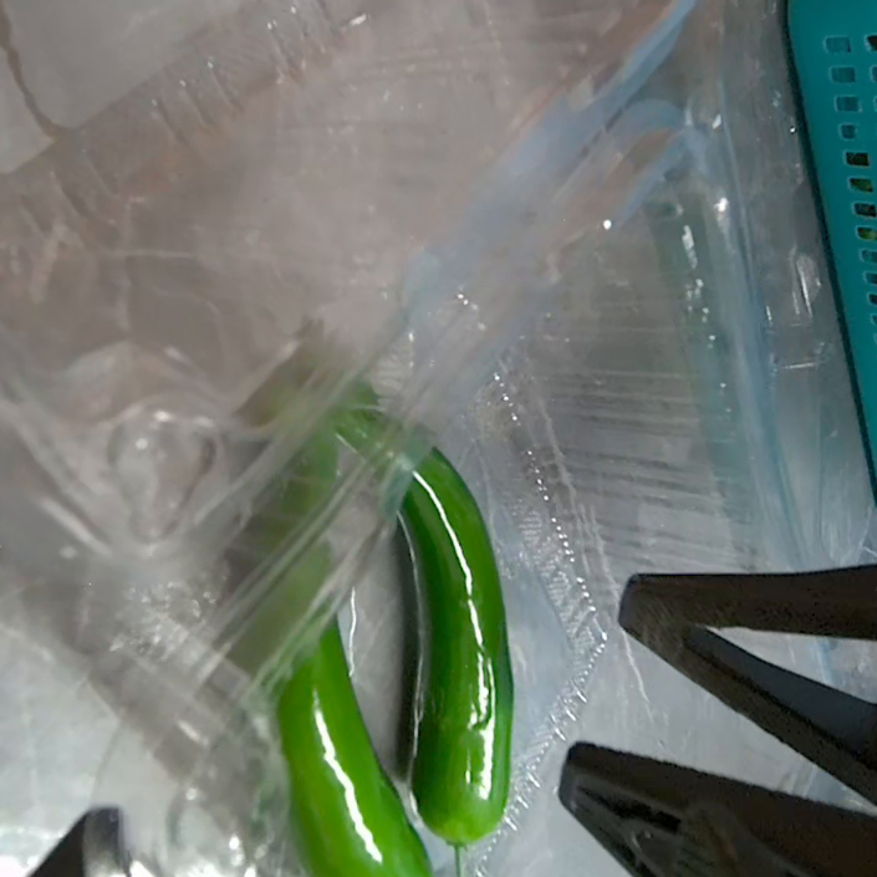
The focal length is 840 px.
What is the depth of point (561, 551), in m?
0.22
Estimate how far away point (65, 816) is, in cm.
13.0
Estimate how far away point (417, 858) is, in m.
0.16
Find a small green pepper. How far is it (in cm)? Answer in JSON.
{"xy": [366, 855], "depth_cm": 15.2}
